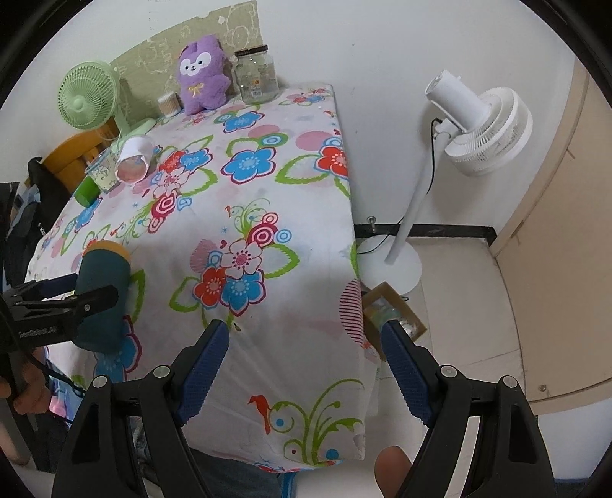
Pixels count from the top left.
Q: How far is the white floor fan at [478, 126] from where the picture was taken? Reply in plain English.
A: From the viewpoint of this photo, the white floor fan at [478, 126] is 37.2cm away.
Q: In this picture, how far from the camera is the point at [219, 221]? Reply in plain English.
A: In camera coordinates, the point at [219, 221] has a depth of 24.8cm.
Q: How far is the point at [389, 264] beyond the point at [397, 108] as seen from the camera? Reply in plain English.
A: The distance from the camera to the point at [389, 264] minus the distance to the point at [397, 108] comes out to 42.1cm.
